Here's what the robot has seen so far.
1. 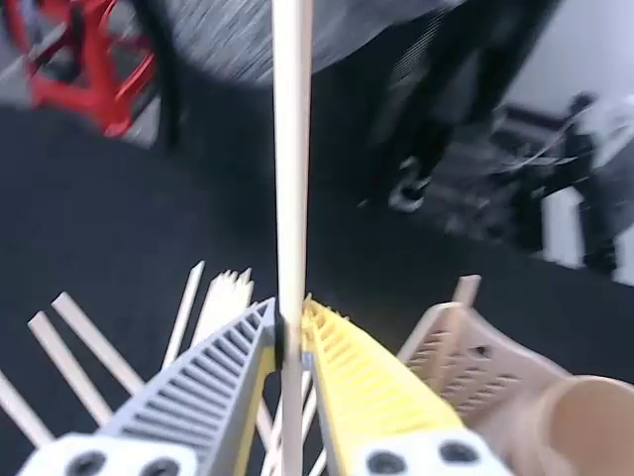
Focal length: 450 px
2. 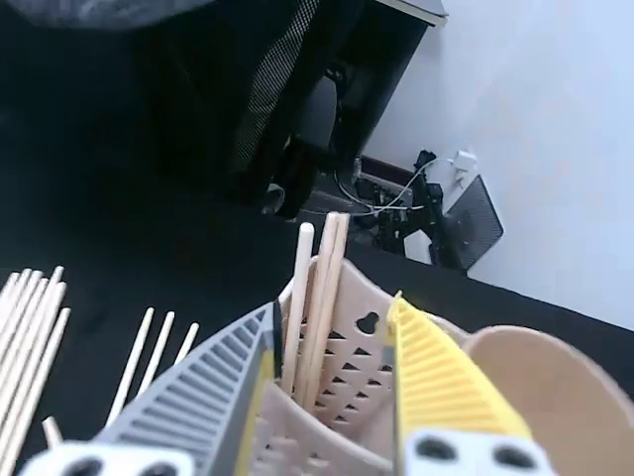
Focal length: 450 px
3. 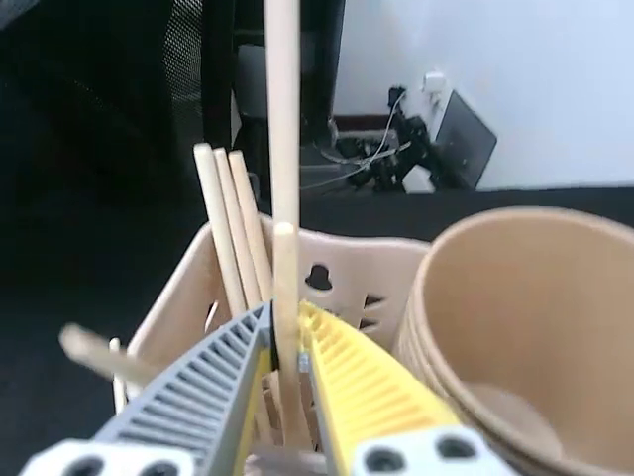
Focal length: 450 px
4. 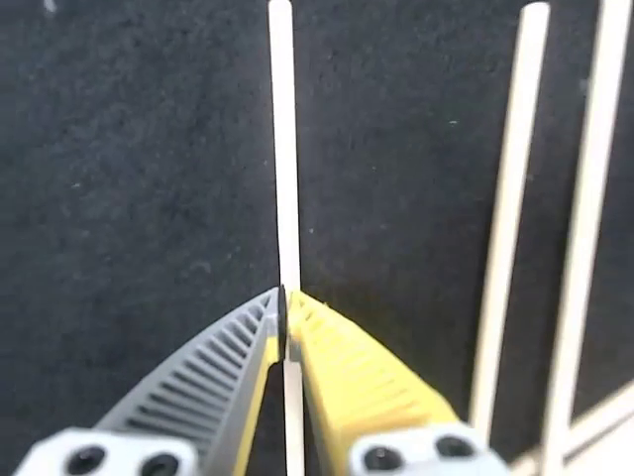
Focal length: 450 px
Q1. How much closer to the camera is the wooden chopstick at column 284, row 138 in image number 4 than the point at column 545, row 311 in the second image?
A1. 33.8cm.

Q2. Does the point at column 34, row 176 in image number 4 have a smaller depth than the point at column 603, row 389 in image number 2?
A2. Yes.

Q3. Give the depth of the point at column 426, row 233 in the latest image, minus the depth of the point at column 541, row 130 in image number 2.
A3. -94.8cm.

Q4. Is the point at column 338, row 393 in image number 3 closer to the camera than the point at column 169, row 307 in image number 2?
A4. Yes.

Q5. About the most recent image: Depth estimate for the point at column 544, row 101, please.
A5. 13.5cm.

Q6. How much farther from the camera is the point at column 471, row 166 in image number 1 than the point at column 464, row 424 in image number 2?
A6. 144.0cm.

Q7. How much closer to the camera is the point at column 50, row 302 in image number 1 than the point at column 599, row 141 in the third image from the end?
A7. 50.4cm.

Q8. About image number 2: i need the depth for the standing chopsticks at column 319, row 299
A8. 20.4cm.

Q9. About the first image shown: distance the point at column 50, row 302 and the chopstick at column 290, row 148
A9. 38.9cm.

